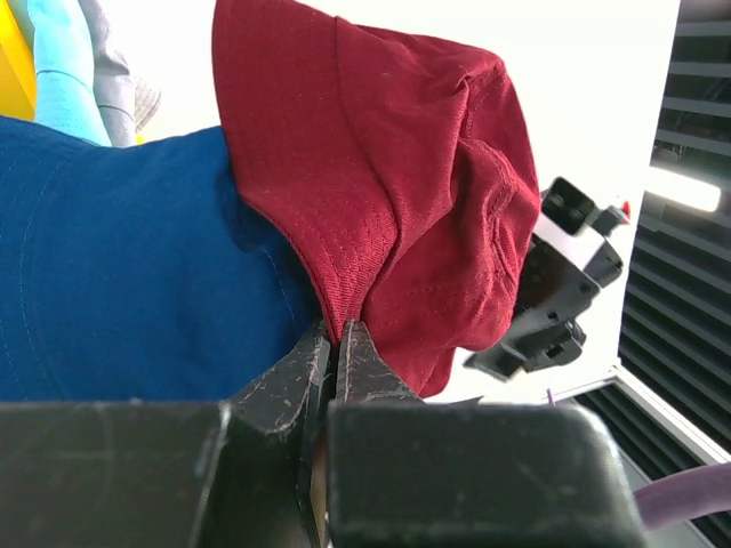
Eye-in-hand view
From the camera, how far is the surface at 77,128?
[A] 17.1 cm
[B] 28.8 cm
[B] 28.8 cm
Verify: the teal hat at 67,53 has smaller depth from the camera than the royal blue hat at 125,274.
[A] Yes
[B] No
[B] No
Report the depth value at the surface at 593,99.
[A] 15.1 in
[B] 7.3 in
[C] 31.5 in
[C] 31.5 in
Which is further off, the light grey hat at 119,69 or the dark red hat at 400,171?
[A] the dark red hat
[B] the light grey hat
[B] the light grey hat
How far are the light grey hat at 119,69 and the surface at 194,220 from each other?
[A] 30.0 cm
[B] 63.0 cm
[A] 30.0 cm
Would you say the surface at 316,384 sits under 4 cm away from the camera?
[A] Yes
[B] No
[B] No
